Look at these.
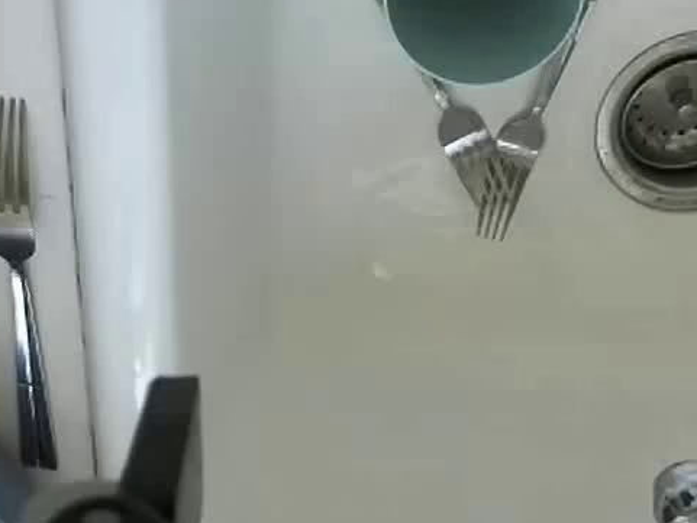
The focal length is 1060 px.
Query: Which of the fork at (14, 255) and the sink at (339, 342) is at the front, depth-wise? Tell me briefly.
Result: Going with the fork.
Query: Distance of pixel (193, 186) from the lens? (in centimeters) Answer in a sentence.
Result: It's roughly 51.9 cm from the lens.
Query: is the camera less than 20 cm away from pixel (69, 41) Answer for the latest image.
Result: No.
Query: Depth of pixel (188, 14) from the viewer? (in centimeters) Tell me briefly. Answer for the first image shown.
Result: Around 46.9 cm.
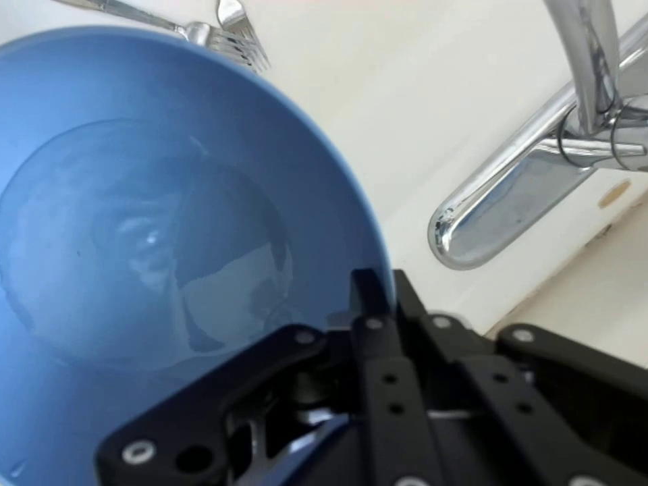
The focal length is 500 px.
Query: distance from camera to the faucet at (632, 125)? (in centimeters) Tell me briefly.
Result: Estimated at 29.4 cm.
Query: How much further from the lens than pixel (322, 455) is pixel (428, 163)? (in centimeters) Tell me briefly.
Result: 25.8 cm behind.
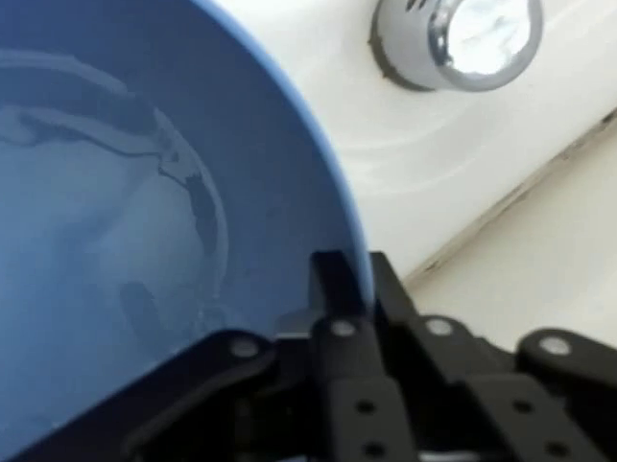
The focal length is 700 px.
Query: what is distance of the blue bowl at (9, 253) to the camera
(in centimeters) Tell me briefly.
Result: Roughly 20.2 cm from the viewpoint.
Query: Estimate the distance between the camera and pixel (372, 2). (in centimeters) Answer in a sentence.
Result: I'd estimate 27.8 cm.
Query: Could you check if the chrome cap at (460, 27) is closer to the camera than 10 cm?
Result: No.
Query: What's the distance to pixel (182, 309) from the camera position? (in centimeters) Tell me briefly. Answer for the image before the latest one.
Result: Around 20.8 cm.
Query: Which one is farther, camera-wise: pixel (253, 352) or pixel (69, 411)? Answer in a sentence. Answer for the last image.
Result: Pixel (69, 411) is farther.
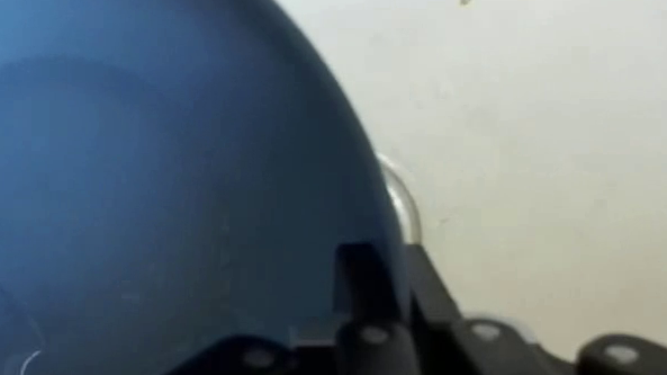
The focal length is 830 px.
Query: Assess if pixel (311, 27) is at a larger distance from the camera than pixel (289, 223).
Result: Yes.
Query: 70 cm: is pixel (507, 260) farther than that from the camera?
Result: No.
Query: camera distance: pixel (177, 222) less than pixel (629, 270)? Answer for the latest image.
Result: Yes.
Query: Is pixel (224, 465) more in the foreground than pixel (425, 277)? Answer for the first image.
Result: Yes.
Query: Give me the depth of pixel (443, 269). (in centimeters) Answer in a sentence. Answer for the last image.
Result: Its depth is about 50.5 cm.
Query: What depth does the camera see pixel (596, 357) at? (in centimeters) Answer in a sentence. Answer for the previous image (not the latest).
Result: It's 12.4 cm away.
